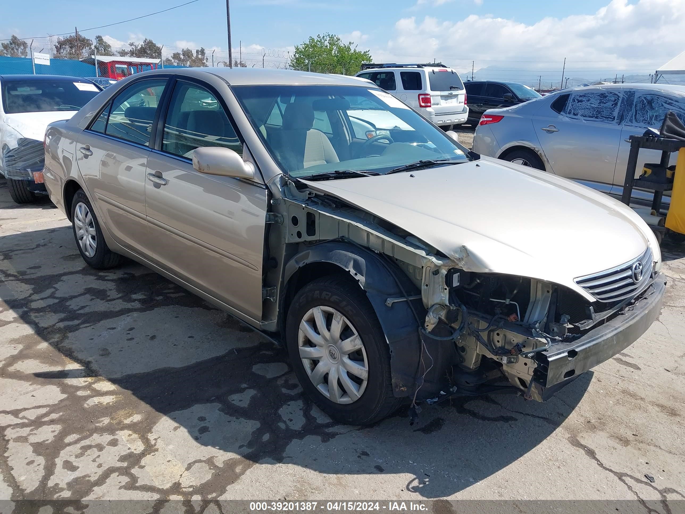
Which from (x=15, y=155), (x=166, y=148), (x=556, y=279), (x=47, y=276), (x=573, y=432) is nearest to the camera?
(x=556, y=279)

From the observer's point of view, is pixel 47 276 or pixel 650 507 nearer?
pixel 650 507

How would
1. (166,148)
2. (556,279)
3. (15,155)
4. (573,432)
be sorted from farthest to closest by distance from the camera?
(15,155), (166,148), (573,432), (556,279)

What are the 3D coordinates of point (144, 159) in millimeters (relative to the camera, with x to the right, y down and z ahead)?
(-1415, -695, 3930)

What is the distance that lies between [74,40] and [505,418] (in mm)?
62096

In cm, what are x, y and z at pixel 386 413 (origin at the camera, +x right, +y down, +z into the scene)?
(22, 78, 275)

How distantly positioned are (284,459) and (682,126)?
17.3 ft

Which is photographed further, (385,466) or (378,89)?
(378,89)

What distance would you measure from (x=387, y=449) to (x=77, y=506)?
4.67ft

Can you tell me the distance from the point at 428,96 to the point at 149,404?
1262 cm

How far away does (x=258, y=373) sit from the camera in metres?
3.47

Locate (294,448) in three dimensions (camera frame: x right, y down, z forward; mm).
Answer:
(-239, 957, 2742)

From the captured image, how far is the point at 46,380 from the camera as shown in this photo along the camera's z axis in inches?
132

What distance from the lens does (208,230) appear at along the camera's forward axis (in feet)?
11.1

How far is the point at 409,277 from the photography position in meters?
2.65

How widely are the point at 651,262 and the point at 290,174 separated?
209 cm

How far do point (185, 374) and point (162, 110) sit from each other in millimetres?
1869

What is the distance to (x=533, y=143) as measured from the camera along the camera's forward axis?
738 cm

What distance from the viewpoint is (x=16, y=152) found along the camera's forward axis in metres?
7.47

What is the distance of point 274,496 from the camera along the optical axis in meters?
2.44

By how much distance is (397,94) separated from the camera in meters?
14.6

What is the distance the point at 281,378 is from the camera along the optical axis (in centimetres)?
340

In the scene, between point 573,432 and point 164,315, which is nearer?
point 573,432
